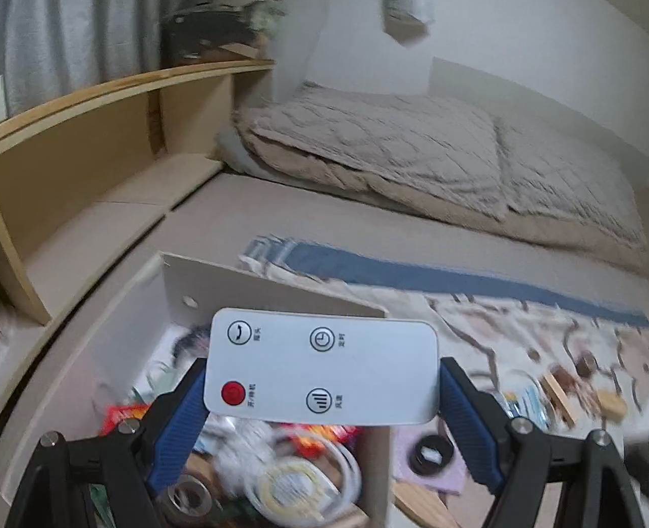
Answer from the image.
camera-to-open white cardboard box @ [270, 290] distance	0.326 metres
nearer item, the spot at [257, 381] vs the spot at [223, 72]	The spot at [257, 381]
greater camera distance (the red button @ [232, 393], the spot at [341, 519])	The spot at [341, 519]
